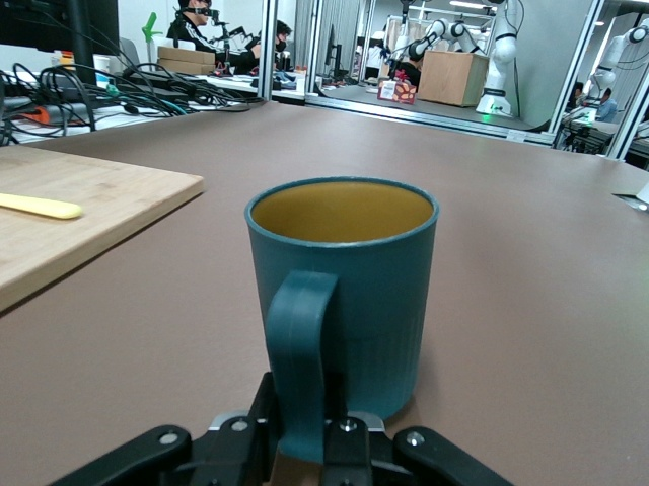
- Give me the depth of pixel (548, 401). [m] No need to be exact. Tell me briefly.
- Along the camera's viewing axis, pixel (548, 401) is 0.21 m out.
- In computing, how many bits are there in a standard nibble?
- Four bits
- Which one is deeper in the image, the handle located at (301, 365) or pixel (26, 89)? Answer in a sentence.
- Between pixel (26, 89) and the handle located at (301, 365), the one lying at greater depth is pixel (26, 89).
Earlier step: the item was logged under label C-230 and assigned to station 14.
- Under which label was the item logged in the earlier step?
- Label C-230
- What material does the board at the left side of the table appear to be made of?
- Light-coloured wood
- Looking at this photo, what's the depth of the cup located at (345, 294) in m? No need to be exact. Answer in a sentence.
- In this image, the depth of the cup located at (345, 294) is roughly 0.14 m.
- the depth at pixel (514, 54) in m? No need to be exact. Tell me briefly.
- Pixel (514, 54) has a depth from the camera of 2.21 m.
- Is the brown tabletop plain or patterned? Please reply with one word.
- Plain
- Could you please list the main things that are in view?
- The view includes a mug, a gripper, a wooden board, tangled cables, cardboard boxes, white robot arms and people in the background.
